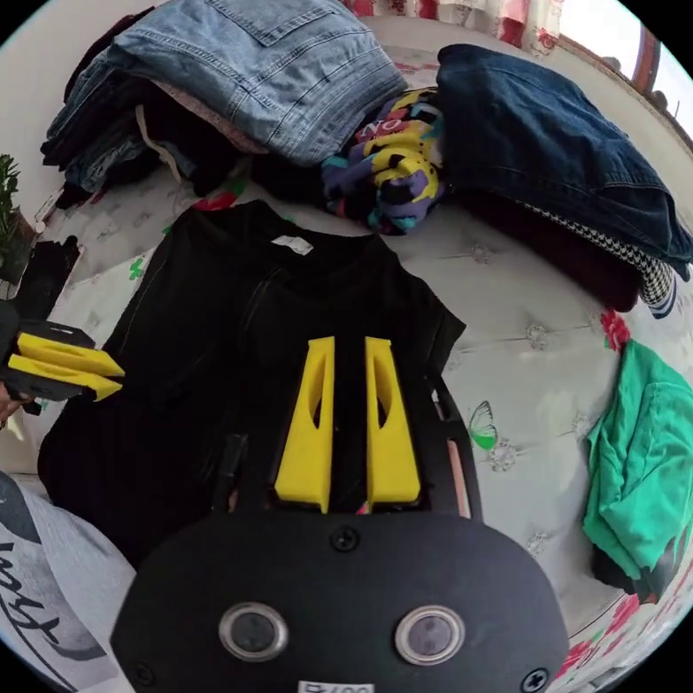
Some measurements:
> Give the depth of the surface at <172, 189> relative to the camera.
A. 37.9 centimetres
B. 11.9 centimetres
C. 21.3 centimetres
A
> So how far away from us is the surface at <532, 355> in this picture?
A. 23.5 centimetres
B. 36.2 centimetres
A
> Let me know the depth of the surface at <139, 217>.
A. 13.6 centimetres
B. 59.6 centimetres
C. 36.4 centimetres
D. 22.2 centimetres
C
> what is distance of the surface at <491, 469> to the camera
A. 20.1 centimetres
B. 9.6 centimetres
A
> how far away is the surface at <219, 245> from the camera in this shot
A. 28.2 centimetres
B. 41.7 centimetres
A
> depth of the surface at <500, 305>
A. 71.4 centimetres
B. 25.5 centimetres
C. 36.0 centimetres
D. 50.7 centimetres
B
> Give me the depth of the surface at <153, 298>.
A. 13.2 centimetres
B. 26.4 centimetres
C. 6.6 centimetres
D. 52.8 centimetres
B
